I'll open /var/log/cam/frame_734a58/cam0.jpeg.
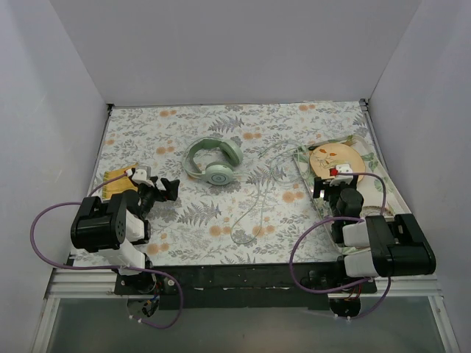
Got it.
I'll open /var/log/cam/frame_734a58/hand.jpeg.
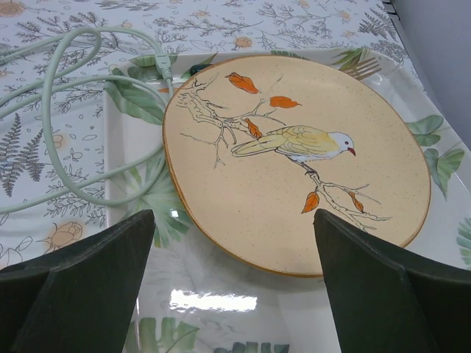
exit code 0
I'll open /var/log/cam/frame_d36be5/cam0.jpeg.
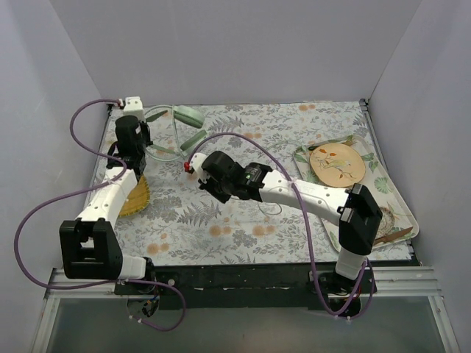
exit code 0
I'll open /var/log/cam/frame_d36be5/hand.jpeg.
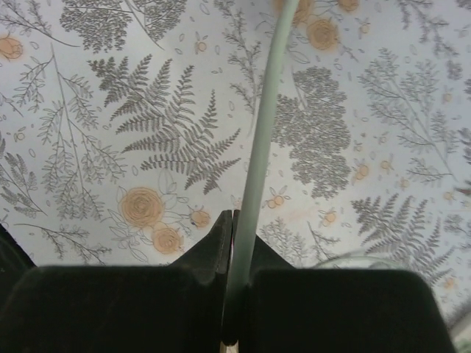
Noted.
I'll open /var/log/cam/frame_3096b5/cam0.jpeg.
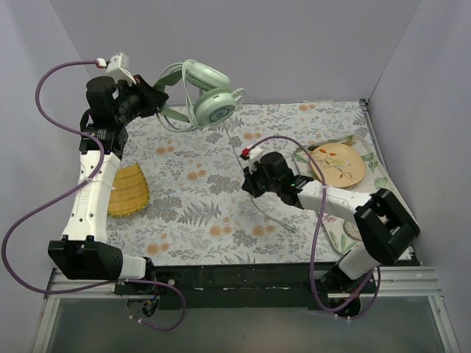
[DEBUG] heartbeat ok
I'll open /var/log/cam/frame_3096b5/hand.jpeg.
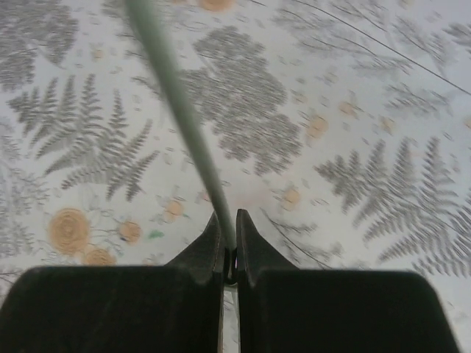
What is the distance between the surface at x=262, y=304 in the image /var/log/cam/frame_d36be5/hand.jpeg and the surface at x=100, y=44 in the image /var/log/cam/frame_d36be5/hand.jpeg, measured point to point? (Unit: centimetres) It comes to 27.9 cm.
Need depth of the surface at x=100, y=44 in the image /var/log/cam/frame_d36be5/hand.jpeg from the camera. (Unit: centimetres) Estimated at 24.9 cm.
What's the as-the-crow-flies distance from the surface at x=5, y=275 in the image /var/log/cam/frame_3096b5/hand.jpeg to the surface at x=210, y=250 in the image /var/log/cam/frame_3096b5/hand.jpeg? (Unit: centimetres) Approximately 26.5 cm.
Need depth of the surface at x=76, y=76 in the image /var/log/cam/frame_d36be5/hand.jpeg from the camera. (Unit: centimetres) Around 25.0 cm.
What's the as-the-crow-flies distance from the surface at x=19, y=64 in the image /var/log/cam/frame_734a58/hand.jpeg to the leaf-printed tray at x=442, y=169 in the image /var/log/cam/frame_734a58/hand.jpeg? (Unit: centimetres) Approximately 40.1 cm.
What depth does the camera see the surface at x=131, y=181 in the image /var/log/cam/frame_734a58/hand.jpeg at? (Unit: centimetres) The depth is 21.3 cm.
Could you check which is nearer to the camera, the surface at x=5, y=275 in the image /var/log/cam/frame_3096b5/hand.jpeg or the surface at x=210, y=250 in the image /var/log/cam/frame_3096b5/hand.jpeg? The surface at x=210, y=250 in the image /var/log/cam/frame_3096b5/hand.jpeg, it seems.
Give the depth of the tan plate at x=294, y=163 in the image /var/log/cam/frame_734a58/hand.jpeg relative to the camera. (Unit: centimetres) The tan plate at x=294, y=163 in the image /var/log/cam/frame_734a58/hand.jpeg sits about 22.8 cm away.
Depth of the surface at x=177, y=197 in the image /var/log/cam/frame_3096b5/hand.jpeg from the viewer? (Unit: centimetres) About 23.7 cm from the camera.
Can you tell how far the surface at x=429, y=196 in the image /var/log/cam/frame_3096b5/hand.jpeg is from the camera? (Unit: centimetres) Close to 20.8 cm.
